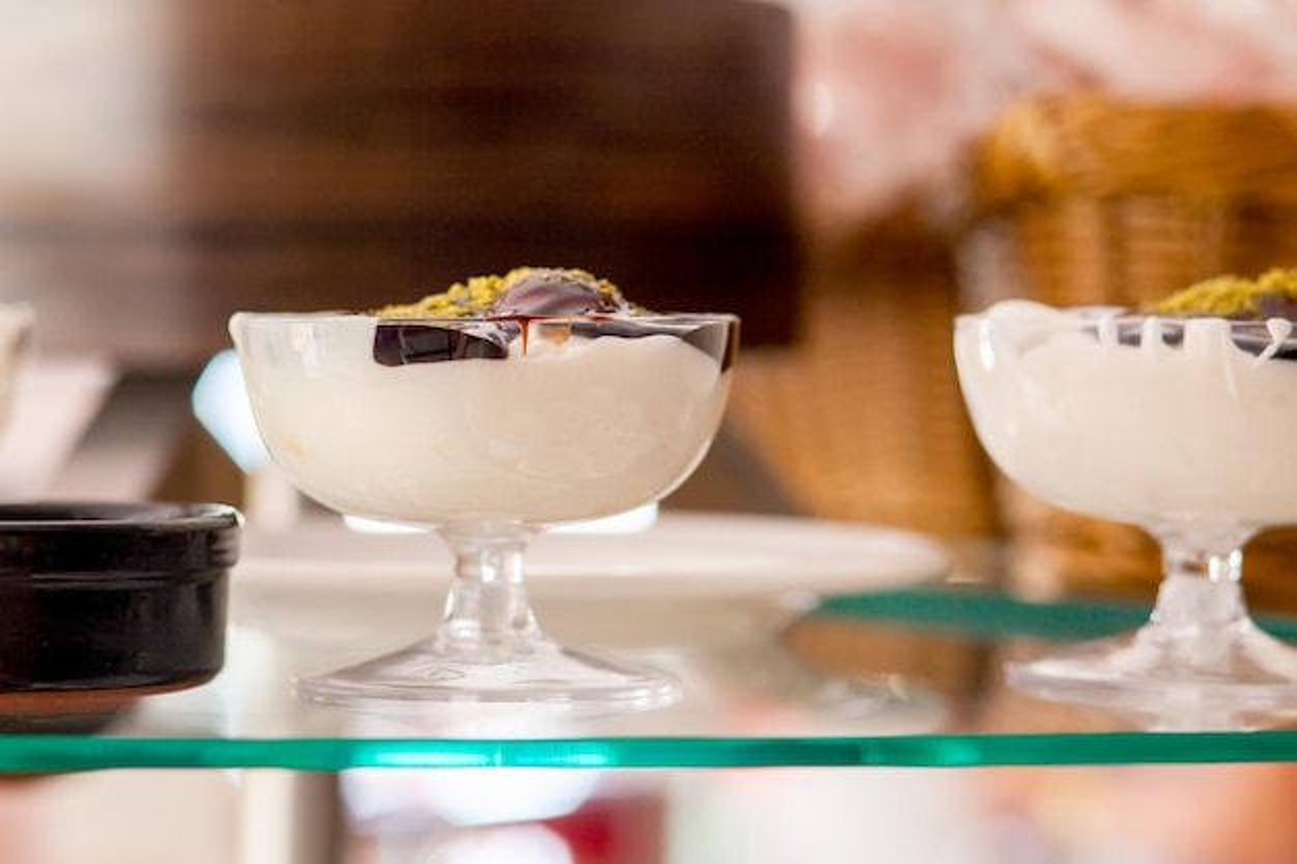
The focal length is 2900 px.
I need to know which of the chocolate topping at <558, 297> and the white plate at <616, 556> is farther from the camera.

white plate

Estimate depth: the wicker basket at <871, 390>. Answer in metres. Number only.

1.304

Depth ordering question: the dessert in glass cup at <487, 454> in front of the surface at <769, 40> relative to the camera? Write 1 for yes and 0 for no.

1

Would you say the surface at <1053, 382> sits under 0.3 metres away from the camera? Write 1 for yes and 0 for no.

0

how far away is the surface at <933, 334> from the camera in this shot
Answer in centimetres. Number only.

125.1

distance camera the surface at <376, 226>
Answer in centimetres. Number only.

106.7

